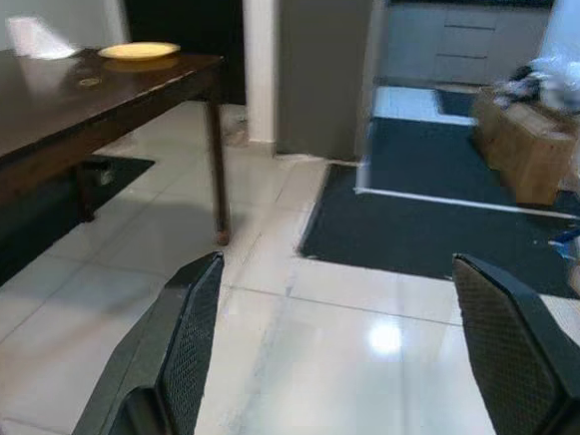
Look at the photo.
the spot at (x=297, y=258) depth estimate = 138.2 centimeters
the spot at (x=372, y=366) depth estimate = 100.4 centimeters
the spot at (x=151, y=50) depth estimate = 117.0 centimeters
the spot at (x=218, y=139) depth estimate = 125.7 centimeters
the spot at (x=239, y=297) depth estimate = 121.2 centimeters
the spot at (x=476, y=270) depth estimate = 9.8 centimeters
